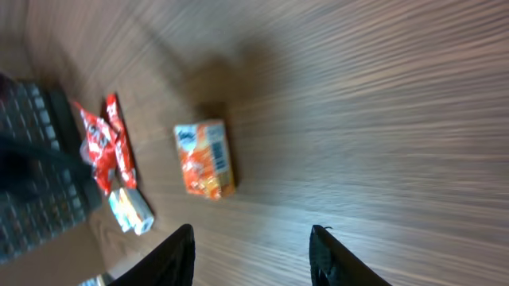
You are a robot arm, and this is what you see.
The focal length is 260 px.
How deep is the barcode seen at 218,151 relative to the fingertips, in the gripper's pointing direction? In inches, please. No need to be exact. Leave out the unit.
6
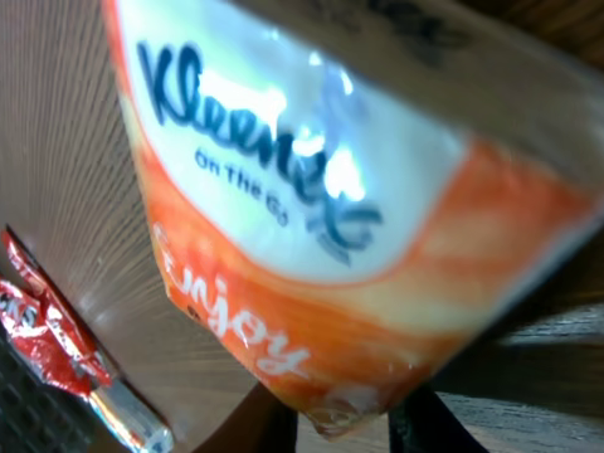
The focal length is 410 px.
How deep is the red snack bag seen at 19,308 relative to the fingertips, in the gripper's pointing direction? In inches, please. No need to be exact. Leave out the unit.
8
